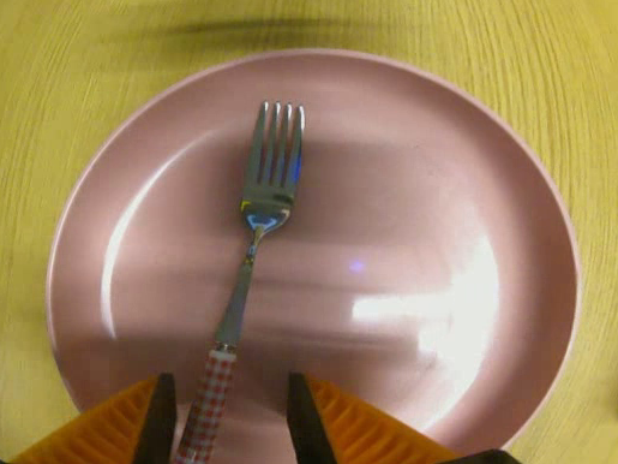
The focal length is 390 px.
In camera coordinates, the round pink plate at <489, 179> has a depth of 147 mm.
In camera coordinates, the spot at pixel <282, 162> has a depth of 150 mm.
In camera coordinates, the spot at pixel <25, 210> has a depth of 159 mm.
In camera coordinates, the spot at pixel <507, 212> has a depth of 146 mm.
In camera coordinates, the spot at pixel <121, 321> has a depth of 145 mm.
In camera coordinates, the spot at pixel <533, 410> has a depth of 120 mm.
